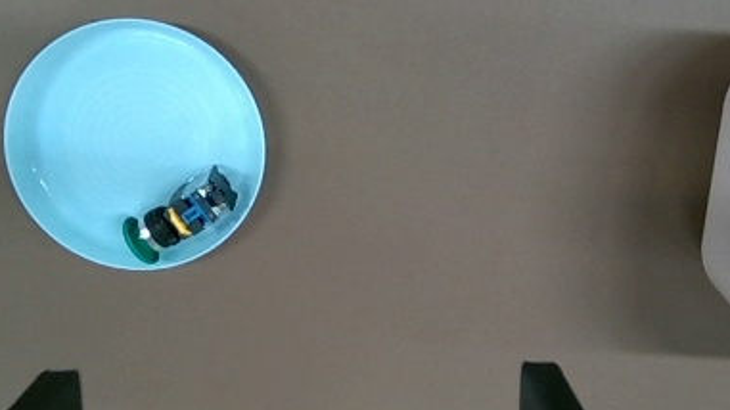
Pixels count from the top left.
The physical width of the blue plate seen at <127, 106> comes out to 186 millimeters.
